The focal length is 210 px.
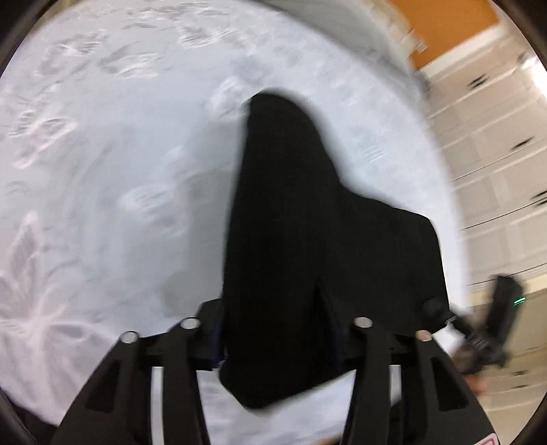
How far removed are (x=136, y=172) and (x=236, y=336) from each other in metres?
0.146

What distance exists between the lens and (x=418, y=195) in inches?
18.16

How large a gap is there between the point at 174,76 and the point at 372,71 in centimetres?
97.4

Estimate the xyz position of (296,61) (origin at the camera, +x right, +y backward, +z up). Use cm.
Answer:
(4.7, -34.0, 35.3)

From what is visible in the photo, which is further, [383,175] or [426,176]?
[426,176]

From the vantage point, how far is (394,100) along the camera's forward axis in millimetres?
735

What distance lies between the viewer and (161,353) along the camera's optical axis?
62 millimetres

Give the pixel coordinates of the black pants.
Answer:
(291, 240)

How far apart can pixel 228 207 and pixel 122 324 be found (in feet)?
0.427

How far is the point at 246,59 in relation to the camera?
25.8cm

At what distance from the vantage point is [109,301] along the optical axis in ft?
0.361

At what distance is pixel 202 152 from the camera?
0.180 metres

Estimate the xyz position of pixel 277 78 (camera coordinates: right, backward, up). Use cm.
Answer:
(0.4, -27.9, 24.5)

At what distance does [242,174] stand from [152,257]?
9.0cm

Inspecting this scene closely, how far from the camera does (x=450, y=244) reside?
1.865 feet

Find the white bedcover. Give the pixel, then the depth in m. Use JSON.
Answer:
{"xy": [103, 171], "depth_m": 0.127}

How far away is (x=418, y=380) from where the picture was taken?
45mm

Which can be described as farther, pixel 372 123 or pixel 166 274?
pixel 372 123

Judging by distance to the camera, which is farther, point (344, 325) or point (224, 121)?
point (224, 121)
